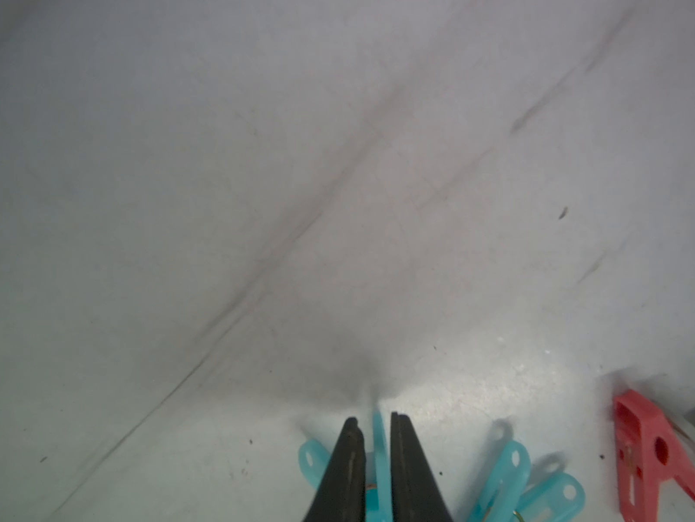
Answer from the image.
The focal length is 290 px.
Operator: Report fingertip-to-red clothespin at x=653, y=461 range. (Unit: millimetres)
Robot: 98 millimetres
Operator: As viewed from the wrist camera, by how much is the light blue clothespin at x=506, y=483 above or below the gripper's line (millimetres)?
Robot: 30 millimetres down
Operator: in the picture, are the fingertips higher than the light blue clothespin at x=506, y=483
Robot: yes
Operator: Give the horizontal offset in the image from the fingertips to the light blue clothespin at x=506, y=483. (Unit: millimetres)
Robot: 50 millimetres to the right
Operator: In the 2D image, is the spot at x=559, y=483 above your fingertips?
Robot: no
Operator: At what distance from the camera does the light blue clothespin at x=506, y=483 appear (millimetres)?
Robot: 109 millimetres
